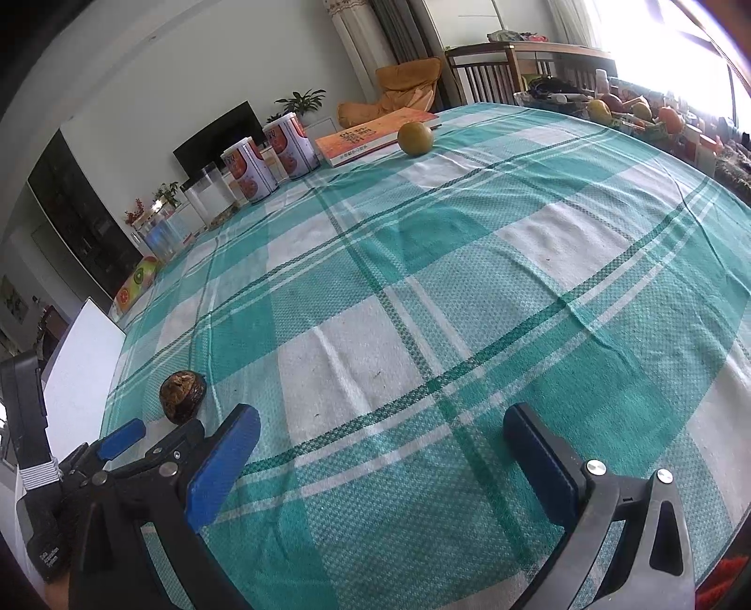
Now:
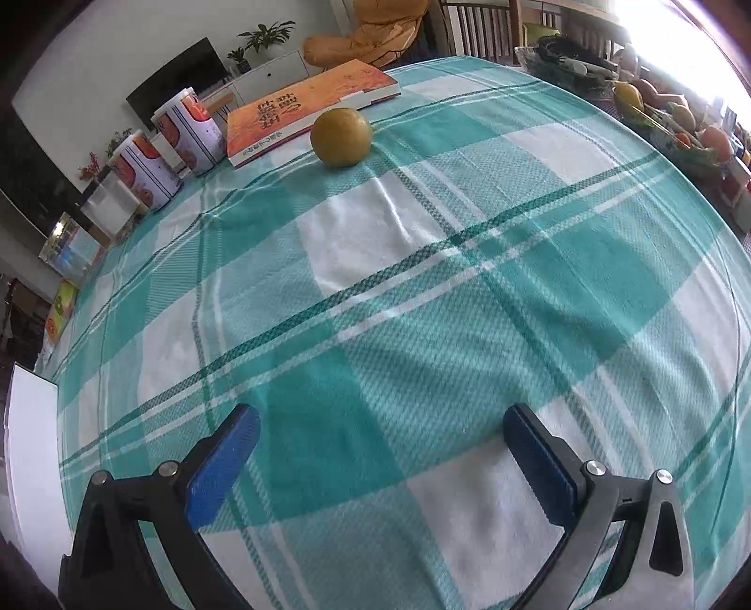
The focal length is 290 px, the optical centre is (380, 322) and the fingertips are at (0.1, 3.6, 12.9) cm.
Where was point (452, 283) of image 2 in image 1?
[491, 178]
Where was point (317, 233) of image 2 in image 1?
[413, 173]
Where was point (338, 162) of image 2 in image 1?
[416, 150]
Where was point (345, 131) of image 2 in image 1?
[420, 132]
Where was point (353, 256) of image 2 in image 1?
[439, 177]
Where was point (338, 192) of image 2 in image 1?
[420, 161]
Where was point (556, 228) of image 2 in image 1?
[541, 159]
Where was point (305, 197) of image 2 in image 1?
[397, 167]
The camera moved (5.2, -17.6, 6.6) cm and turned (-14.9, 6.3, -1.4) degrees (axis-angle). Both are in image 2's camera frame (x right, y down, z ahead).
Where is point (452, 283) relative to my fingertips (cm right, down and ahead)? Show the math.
Same point in image 1: (491, 178)
Lens distortion: too large to triangulate
Estimated depth ≈ 14.0 cm
Right of the camera = (x − centre x) × depth ÷ focal length = (452 − 380) × 14.0 ÷ 290 = 3.5 cm
Down from the camera = (y − centre y) × depth ÷ focal length = (283 − 322) × 14.0 ÷ 290 = -1.9 cm
From the fingertips = (right, down, depth) − fingertips = (3.5, -1.9, 14.0) − (0.1, 3.6, 12.9) = (3.4, -5.5, 1.1) cm
Would the fingertips close on that exact spot? no
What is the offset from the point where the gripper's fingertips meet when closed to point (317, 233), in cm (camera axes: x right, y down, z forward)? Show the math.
Same point in image 1: (413, 173)
Lens distortion: too large to triangulate
Estimated depth ≈ 17.6 cm
Right of the camera ≈ -4.0 cm
Down from the camera ≈ -5.7 cm
From the fingertips = (right, down, depth) − fingertips = (-4.0, -5.7, 17.6) − (0.1, 3.6, 12.9) = (-4.1, -9.3, 4.7) cm
Would the fingertips close on that exact spot? no
